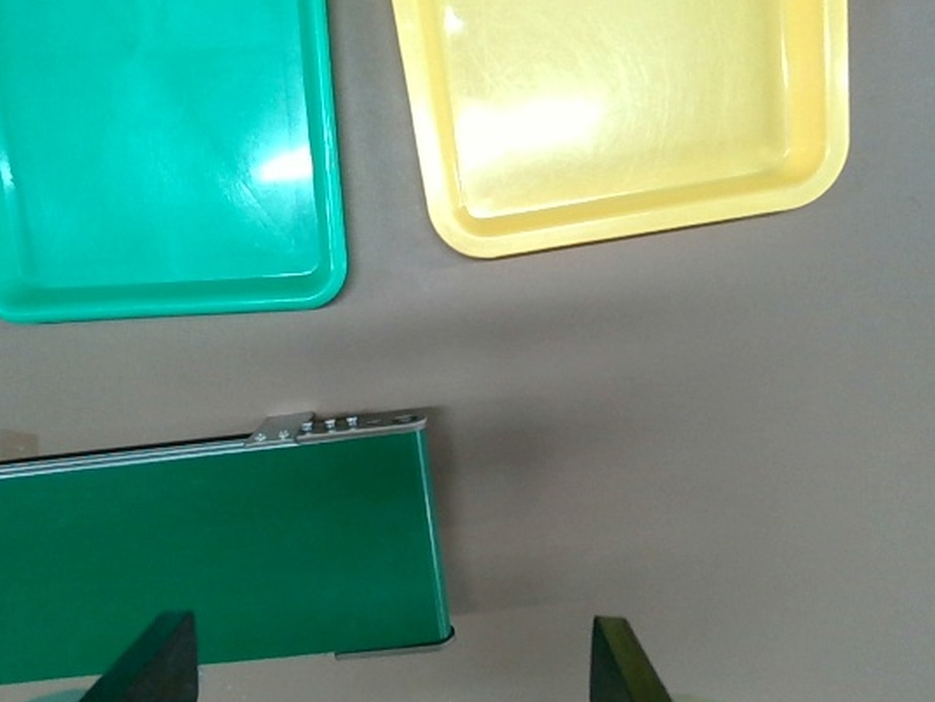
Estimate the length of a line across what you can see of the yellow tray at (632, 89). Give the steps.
Real size ≈ 27.2 cm
Edges: (411, 113), (848, 113)
Apparent size = 848 - 411 = 437 px
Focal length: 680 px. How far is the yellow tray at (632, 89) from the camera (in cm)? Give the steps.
Distance = focal length × real size / apparent size = 680 × 27.2 / 437 = 42.3 cm
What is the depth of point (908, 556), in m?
0.51
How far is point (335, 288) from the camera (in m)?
0.45
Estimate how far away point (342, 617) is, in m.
0.45
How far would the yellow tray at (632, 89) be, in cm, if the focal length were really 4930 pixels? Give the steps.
Distance = focal length × real size / apparent size = 4930 × 27.2 / 437 = 306.9 cm
